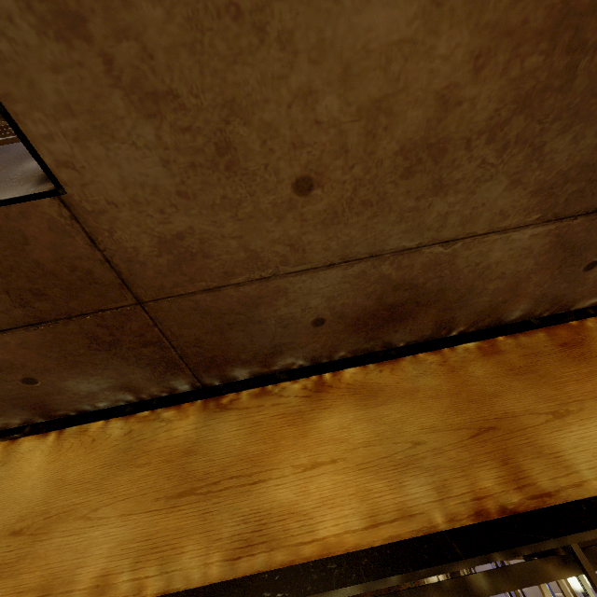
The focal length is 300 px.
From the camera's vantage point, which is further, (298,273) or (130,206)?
(298,273)

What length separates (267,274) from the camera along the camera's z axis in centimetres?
127

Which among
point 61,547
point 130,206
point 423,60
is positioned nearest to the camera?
point 423,60

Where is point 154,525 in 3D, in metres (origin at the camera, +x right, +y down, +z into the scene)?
(-0.69, 1.09, 1.43)

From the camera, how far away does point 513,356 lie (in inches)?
70.9

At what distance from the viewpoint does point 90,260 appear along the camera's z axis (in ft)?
3.56

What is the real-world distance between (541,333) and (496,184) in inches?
49.6

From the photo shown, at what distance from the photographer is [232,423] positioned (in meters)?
1.72

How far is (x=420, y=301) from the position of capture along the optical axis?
5.20 ft

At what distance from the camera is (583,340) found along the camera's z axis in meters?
1.82

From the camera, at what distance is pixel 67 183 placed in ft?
2.92

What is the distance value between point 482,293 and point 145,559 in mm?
2100

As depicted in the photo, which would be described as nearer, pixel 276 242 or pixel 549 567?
pixel 276 242

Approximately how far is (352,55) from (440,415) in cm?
165

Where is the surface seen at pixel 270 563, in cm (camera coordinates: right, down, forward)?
(-12, 115, 129)

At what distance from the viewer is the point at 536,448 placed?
147 cm

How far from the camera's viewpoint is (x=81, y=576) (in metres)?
1.34

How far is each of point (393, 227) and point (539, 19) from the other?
2.18ft

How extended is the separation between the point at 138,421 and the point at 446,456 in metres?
1.73

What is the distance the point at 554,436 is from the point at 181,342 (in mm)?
1926

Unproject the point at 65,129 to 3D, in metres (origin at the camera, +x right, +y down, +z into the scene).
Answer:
(-0.62, -0.45, 0.79)

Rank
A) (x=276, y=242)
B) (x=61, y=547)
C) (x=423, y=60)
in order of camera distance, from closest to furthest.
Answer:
(x=423, y=60) < (x=276, y=242) < (x=61, y=547)
